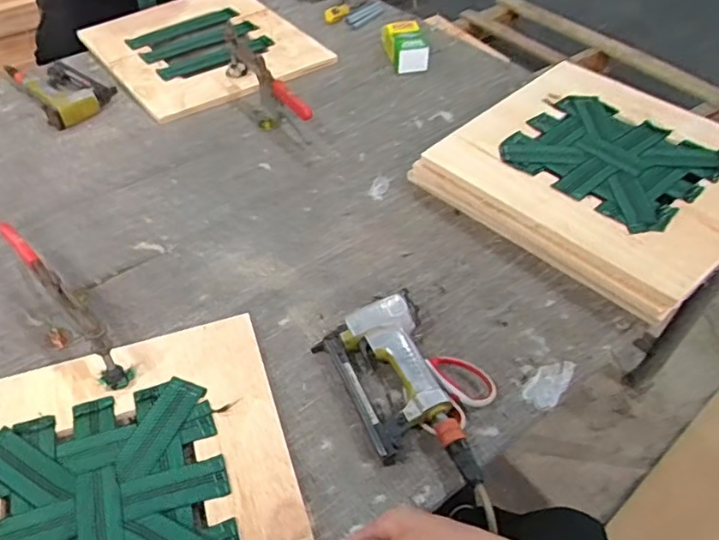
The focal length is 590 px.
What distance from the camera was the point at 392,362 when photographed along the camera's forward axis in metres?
0.709

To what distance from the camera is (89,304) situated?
31.40 inches

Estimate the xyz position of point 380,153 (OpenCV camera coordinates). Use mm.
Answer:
(36, -200, 1041)

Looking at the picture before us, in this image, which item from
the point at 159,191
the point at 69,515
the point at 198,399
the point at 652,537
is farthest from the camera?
the point at 652,537

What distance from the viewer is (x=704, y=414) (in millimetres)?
1252

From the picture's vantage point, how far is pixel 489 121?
0.975 m

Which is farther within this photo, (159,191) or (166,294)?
(159,191)

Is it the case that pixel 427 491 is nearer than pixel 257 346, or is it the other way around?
pixel 427 491

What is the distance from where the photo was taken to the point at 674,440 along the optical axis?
1234mm

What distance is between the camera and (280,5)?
1440mm

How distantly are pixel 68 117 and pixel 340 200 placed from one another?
54.0cm

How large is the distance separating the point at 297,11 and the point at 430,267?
85.4 cm

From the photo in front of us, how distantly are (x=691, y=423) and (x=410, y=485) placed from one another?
90.0cm

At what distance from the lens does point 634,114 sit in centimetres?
99.3

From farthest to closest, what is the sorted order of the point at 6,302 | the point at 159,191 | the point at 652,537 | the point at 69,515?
the point at 652,537
the point at 159,191
the point at 6,302
the point at 69,515

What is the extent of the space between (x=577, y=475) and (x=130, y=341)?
905 mm

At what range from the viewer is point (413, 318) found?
0.732m

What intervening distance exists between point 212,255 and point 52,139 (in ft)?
1.461

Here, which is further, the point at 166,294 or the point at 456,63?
the point at 456,63

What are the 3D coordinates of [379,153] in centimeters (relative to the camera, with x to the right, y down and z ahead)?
(3.3, -20.1, 104.3)

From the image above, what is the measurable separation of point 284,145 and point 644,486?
3.172 feet

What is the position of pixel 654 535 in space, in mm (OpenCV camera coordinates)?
(552, 498, 1087)

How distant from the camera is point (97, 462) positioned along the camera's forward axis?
61.9 centimetres
